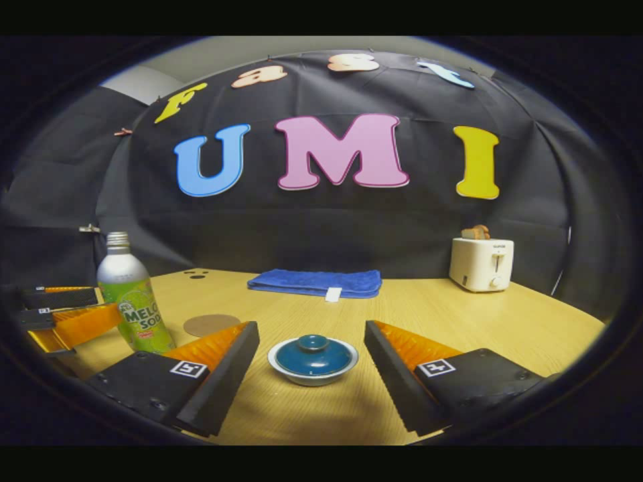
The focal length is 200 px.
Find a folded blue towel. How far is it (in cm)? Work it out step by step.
Location: (315, 282)
Opposite edges: (247, 285), (380, 286)
Apparent size = sqrt((380 - 247)^2 + (286 - 285)^2) = 133 px
True size ≈ 34.2 cm
Distance from the camera = focal length * true size / apparent size = 200 * 34.2 / 133 = 51.4 cm
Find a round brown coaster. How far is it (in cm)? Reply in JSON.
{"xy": [211, 325], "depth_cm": 29.2}
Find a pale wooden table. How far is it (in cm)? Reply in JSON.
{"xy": [417, 314], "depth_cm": 32.6}
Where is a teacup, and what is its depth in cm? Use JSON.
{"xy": [313, 360], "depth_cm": 15.2}
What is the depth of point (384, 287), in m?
0.518
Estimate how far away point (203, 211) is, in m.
0.614
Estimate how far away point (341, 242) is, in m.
0.579
